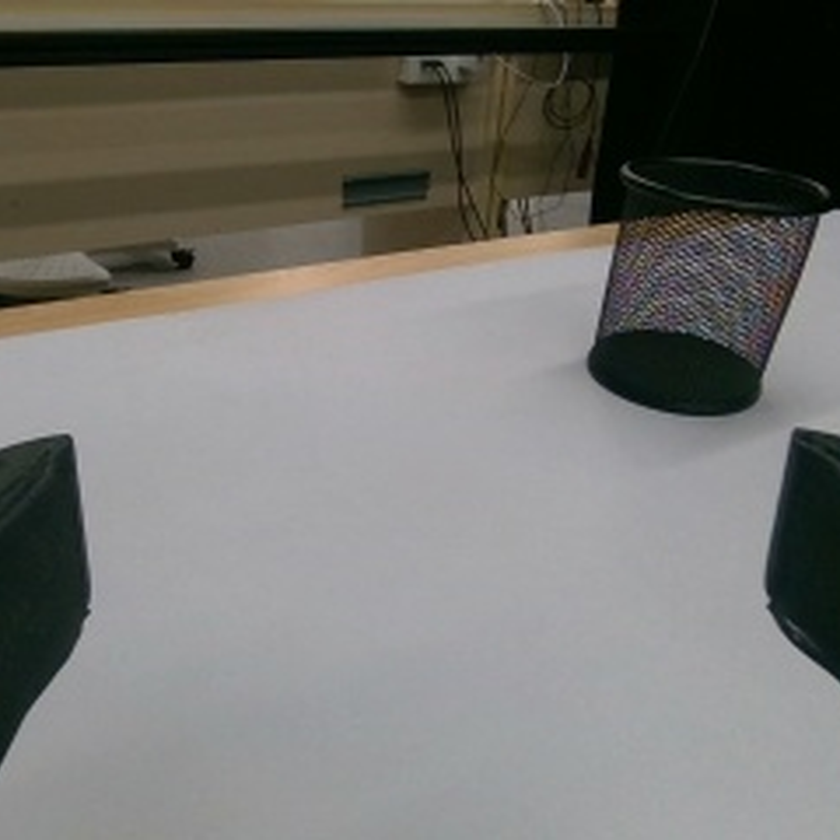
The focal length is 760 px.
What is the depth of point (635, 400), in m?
0.36
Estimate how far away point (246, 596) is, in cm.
24.1
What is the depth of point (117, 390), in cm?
35.6
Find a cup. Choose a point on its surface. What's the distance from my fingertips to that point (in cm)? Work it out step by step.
Where the fingertips would meet: pixel (412, 470), depth: about 11.4 cm
Cup: pixel (719, 218), depth: about 30.4 cm
Forward = object depth - fingertip depth = 30.4 - 11.4 = 19.0 cm
Right of the fingertips: about 14.0 cm
Down from the fingertips: about -8.9 cm
Straight-line distance = sqrt(forward^2 + right^2 + down^2) = sqrt(19.0^2 + 14.0^2 + (-8.9)^2) = 25.2 cm
